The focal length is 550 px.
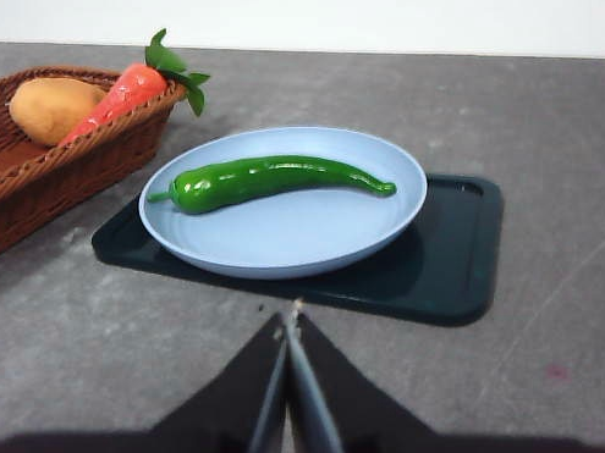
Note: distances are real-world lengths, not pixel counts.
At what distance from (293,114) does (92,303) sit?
31.8 centimetres

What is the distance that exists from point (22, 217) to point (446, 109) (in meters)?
0.403

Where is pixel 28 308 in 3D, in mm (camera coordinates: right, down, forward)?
(-168, 50, 335)

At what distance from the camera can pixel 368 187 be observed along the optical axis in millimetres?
405

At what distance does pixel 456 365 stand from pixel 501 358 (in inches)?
0.93

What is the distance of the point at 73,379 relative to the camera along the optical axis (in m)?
0.285

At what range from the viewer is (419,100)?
1.928 feet

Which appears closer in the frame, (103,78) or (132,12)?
(103,78)

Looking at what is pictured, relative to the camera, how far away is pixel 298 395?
0.354 ft

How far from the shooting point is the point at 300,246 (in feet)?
1.189

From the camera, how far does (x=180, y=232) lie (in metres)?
0.380

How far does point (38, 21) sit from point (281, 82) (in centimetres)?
46.8

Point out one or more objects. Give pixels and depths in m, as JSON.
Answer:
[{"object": "long glossy green pepper", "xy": [269, 180], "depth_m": 0.406}, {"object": "black tray", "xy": [450, 260], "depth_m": 0.346}, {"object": "blue plate", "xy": [291, 241], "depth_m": 0.369}]

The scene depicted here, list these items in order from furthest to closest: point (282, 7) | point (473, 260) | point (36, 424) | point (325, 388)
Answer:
point (282, 7) > point (473, 260) > point (36, 424) > point (325, 388)

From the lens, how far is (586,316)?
303 millimetres

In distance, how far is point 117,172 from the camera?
45.9cm

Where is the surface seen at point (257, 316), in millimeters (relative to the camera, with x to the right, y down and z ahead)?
(-26, 52, 319)

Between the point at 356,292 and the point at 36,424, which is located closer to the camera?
the point at 36,424
